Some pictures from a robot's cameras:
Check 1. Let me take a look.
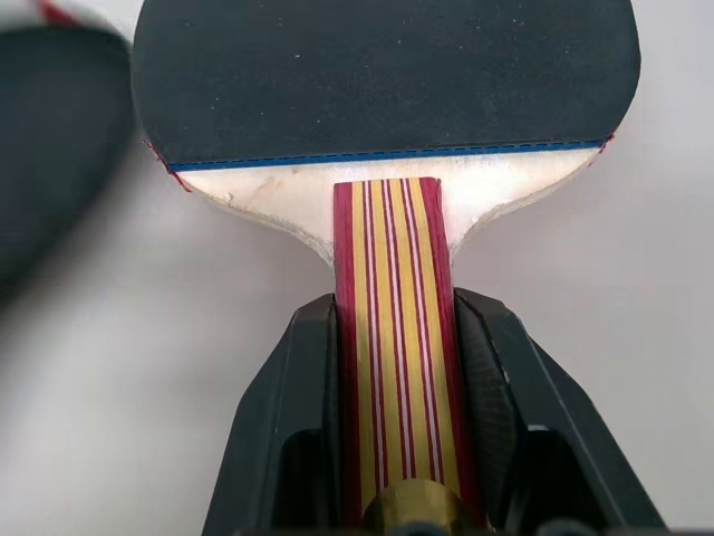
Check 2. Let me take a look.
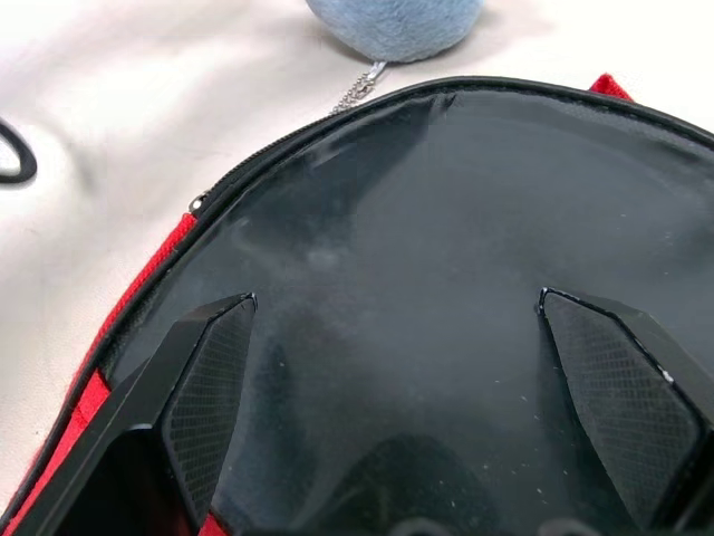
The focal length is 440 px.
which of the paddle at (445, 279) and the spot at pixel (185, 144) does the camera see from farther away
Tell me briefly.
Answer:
The spot at pixel (185, 144) is further away.
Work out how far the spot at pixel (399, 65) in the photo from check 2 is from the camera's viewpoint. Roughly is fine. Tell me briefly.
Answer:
I'd estimate 199 millimetres.
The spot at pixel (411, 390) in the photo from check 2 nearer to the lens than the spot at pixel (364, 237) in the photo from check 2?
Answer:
yes
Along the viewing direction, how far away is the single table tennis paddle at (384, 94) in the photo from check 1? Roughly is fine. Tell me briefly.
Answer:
Close to 114 millimetres.
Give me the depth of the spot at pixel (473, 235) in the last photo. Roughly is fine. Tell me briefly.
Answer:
Maybe 122 millimetres.
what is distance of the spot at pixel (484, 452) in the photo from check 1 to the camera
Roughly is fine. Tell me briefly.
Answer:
The camera is 69 millimetres from the spot at pixel (484, 452) in the photo from check 1.
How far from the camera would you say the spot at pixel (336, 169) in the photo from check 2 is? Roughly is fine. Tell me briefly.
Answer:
Around 139 millimetres.
